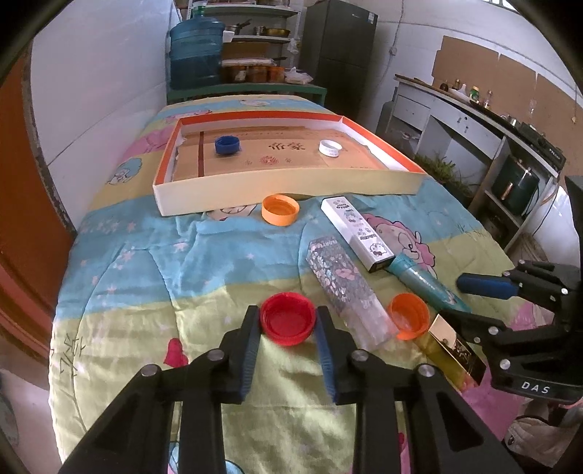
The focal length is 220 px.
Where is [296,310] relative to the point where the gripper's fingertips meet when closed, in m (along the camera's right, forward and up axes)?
(0.004, -0.005, 0.003)

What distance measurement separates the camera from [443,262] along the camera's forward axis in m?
0.173

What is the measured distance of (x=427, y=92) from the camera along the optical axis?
34.54 inches

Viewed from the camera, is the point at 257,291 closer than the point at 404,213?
Yes

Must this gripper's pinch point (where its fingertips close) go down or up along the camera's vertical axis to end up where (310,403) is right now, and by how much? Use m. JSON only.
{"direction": "down", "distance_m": 0.040}

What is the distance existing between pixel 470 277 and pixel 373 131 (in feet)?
7.906

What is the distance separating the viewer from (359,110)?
6.516 ft

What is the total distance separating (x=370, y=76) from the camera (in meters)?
1.658

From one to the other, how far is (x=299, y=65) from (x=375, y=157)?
216.7cm

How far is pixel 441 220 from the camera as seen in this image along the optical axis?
224 millimetres

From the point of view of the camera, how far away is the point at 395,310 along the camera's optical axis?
0.132m

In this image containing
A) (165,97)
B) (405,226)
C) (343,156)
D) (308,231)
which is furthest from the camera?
(165,97)

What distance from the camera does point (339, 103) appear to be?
6.077ft

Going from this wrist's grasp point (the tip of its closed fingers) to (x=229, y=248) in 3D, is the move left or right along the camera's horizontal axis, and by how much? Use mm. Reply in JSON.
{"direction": "left", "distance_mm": 41}

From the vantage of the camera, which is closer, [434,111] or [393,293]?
[393,293]

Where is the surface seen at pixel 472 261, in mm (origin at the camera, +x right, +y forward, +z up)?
(199, 181, -8)

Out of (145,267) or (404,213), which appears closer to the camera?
(145,267)

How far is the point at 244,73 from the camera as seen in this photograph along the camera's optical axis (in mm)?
821

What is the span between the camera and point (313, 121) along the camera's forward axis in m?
0.356

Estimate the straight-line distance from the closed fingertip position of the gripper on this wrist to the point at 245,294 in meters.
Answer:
0.028

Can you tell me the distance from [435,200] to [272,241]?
0.242 m

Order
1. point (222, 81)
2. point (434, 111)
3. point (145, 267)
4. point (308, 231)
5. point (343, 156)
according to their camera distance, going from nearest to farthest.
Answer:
point (145, 267) → point (308, 231) → point (343, 156) → point (222, 81) → point (434, 111)

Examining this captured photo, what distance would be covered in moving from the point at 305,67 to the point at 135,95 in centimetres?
199.3

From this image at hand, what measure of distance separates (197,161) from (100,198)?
12.4 centimetres

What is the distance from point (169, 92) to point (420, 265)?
1.132m

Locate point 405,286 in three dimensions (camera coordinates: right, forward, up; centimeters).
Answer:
(8.8, 15.2, -2.4)

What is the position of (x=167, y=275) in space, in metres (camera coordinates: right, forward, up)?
(-0.081, 0.134, -0.014)
